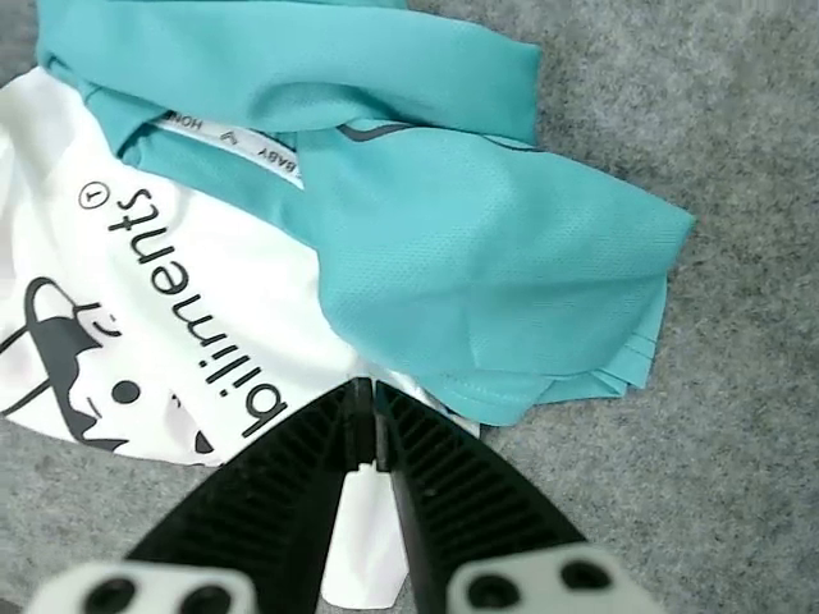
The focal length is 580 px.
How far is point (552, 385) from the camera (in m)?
0.23
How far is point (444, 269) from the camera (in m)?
0.17
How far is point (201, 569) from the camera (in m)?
0.08
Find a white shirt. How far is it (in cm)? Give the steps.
Pixel: (64, 159)
Edge pixels: (85, 442), (240, 211)
Span in pixels = √((240 − 85)² + (442 − 211)²) = 278 px
True span ≈ 10.2 cm
Distance = focal length × true span ÷ span in pixels = 580 × 10.2 ÷ 278 = 21.3 cm
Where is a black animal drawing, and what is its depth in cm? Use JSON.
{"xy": [59, 365], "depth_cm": 21.0}
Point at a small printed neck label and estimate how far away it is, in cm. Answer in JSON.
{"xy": [238, 138], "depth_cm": 20.2}
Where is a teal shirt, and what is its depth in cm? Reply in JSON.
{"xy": [485, 256], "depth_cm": 17.7}
